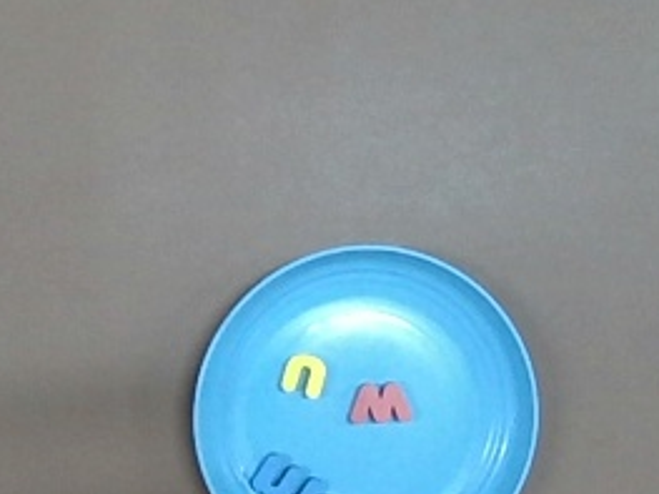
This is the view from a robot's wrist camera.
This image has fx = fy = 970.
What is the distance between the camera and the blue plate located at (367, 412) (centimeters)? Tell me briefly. The range from the camera to the blue plate located at (367, 412) is 56.9 cm.
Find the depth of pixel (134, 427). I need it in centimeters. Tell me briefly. The camera is separated from pixel (134, 427) by 56.0 cm.
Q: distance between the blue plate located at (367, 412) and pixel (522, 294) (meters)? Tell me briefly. The distance separating the blue plate located at (367, 412) and pixel (522, 294) is roughly 0.115 m.
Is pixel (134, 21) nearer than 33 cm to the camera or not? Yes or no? no
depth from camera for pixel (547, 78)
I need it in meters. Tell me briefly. The camera is separated from pixel (547, 78) by 0.585 m.
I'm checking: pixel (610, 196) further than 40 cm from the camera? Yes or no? yes
